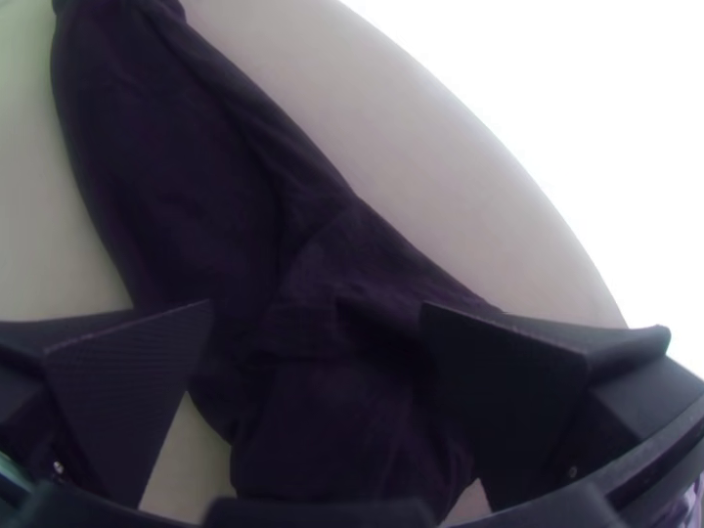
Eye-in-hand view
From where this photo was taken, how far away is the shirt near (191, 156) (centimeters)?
20.0
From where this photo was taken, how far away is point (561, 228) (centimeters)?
29.5
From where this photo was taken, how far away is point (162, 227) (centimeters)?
18.1
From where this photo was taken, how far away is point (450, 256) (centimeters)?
24.7
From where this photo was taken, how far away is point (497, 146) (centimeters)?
30.2
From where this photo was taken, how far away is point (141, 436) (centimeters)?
6.2
